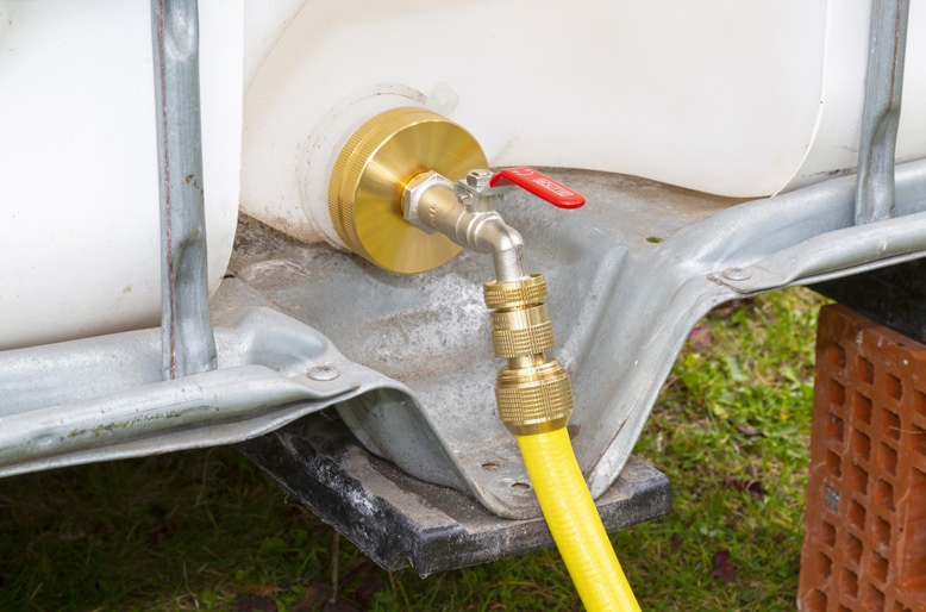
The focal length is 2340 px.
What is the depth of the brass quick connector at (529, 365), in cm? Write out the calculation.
Opposite edges: (515, 280), (540, 433)
Physical size ≈ 6.1 cm
Size in pixels = √((540 - 515)² + (433 - 280)²) = 155 px
Depth = focal length × physical size / size in pixels = 2340 × 6.1 / 155 = 92.1 cm
